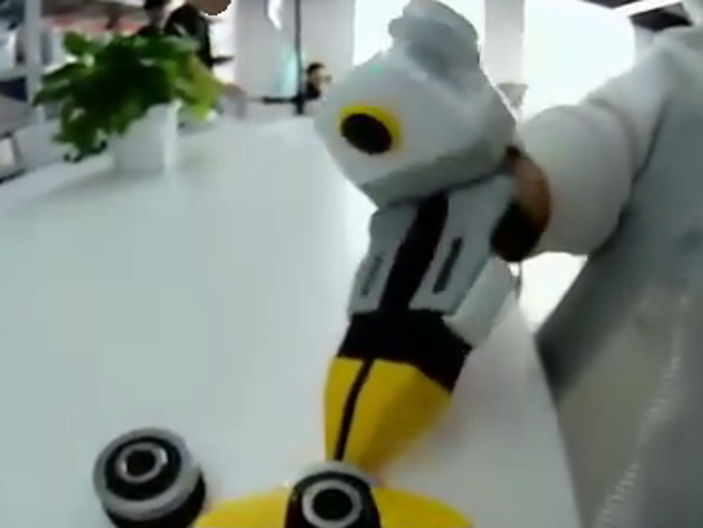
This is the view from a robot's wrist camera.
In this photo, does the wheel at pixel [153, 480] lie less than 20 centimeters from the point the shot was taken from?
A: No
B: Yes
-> B
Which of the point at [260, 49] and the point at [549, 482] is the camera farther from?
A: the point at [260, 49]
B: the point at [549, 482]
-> A
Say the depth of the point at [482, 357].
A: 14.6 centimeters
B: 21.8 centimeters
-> B
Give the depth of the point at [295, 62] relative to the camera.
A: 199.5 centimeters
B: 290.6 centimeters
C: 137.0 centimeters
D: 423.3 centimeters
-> A
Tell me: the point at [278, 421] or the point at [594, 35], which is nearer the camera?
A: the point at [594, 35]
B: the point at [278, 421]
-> B
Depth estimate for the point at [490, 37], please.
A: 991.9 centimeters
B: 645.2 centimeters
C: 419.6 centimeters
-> C
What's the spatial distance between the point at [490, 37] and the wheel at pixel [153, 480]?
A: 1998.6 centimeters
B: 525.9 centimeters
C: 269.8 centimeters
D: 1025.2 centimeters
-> B
